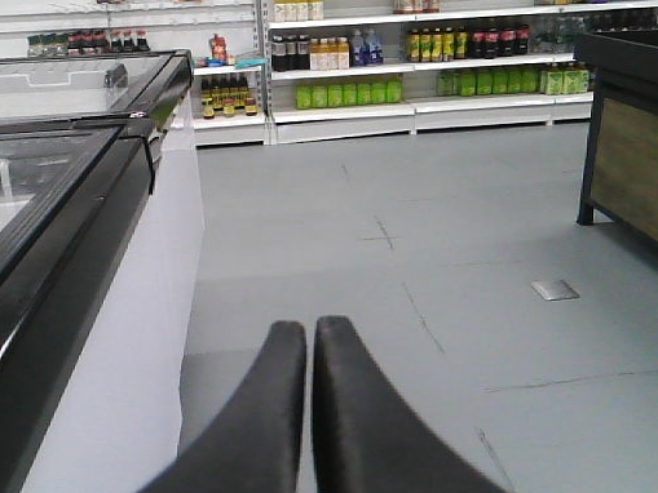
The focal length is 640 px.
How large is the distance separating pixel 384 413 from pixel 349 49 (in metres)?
4.075

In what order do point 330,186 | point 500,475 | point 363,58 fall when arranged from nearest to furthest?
point 500,475, point 330,186, point 363,58

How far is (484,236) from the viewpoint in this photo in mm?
2550

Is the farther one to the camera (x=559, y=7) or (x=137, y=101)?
(x=559, y=7)

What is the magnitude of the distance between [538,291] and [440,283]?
31.5cm

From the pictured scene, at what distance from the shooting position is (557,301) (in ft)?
6.828

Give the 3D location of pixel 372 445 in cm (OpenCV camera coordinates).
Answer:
(0.5, 2.3, 7.7)

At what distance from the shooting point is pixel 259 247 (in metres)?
2.517

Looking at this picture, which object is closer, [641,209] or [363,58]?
[641,209]

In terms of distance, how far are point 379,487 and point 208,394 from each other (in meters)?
1.689

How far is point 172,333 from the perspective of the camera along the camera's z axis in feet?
3.682

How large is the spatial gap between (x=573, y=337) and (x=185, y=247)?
3.797 feet

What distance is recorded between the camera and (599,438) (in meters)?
1.516

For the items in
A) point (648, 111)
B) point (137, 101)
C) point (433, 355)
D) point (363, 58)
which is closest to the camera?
point (137, 101)

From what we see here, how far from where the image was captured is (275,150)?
3.782m

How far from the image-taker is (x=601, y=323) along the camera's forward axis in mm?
1952

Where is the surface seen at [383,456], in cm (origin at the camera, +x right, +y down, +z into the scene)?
(0.6, 2.4, 7.5)

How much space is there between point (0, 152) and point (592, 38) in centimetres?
209.1

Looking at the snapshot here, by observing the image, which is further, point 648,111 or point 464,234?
point 464,234

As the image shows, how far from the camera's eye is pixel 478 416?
158.9cm

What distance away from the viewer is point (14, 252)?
0.485 m

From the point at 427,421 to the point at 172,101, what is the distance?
37.55 inches

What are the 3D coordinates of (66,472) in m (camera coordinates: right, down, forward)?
(-0.199, 0.171, 0.494)
